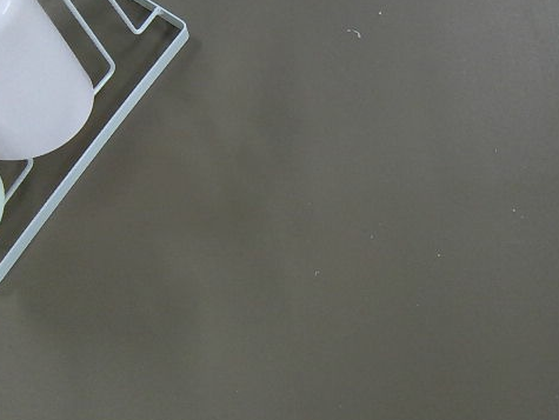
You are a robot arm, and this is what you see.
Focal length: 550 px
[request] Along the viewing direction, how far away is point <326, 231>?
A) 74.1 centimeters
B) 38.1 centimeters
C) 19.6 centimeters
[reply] B
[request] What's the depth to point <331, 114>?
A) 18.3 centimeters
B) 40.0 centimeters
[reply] B
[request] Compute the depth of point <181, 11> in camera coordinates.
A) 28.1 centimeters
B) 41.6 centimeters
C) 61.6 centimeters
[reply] B
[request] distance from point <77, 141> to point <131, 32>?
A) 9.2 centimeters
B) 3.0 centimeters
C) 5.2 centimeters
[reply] A
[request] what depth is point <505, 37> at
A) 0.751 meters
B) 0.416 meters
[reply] B
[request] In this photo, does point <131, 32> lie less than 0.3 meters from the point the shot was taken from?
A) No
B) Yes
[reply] A
